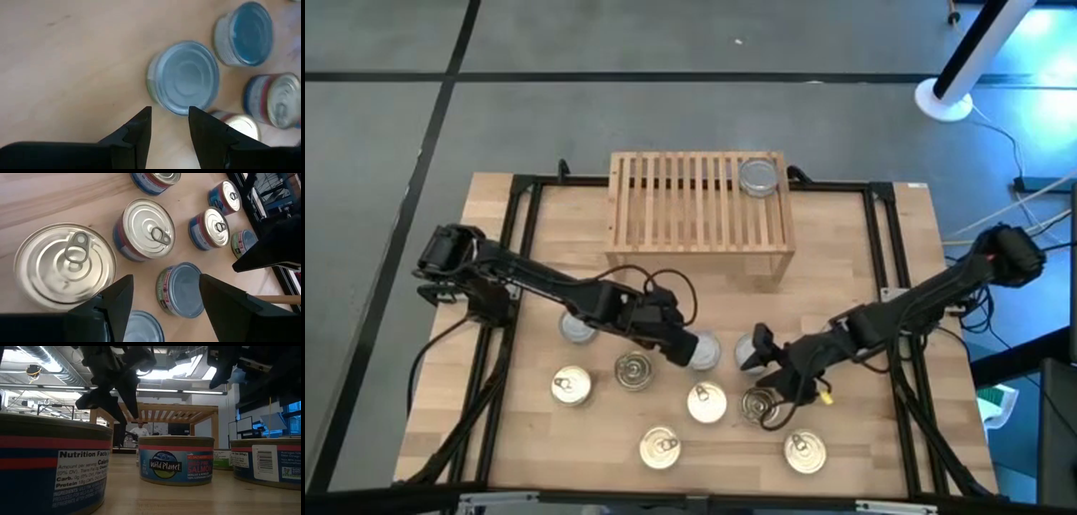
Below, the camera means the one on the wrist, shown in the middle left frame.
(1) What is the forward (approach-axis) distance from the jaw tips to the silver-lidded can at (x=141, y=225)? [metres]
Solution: Approximately 0.112 m.
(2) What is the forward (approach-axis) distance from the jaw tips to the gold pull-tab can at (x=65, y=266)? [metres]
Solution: Approximately 0.037 m.
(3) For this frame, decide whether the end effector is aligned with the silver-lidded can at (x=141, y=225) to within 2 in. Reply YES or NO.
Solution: YES.
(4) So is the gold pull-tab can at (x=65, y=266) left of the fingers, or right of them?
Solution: Pretty sure it's left.
